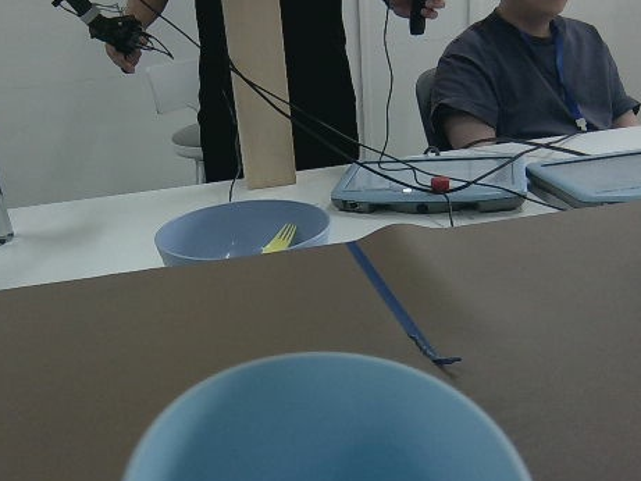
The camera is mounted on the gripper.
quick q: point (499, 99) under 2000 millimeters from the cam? Yes.
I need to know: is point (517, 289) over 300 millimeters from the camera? Yes.
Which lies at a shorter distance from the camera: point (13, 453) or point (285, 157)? Point (13, 453).
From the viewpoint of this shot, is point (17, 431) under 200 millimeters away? No.
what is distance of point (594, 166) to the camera Roughly 1062 millimeters.
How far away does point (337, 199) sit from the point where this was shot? Roughly 1037 millimeters.
